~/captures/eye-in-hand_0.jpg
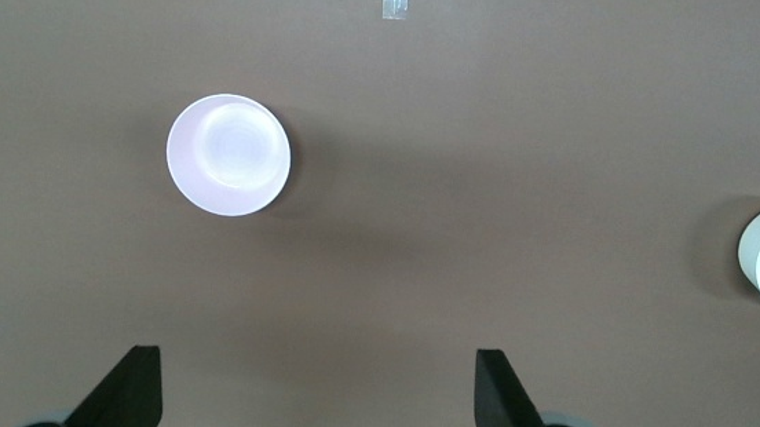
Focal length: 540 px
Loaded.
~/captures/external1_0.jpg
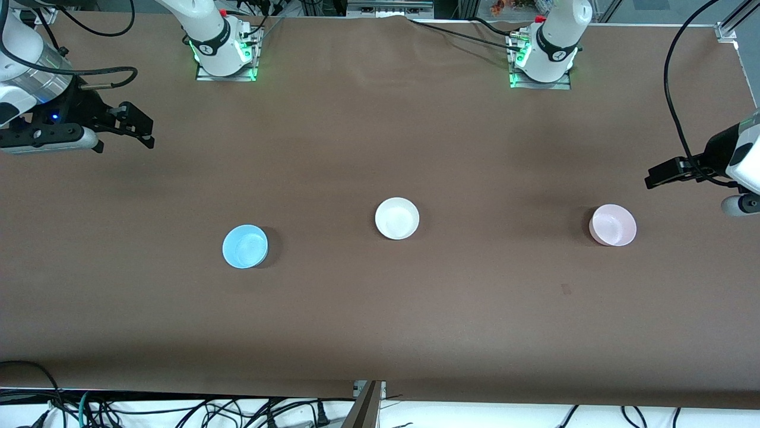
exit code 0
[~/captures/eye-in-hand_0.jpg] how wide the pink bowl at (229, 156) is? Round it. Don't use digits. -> thirteen centimetres
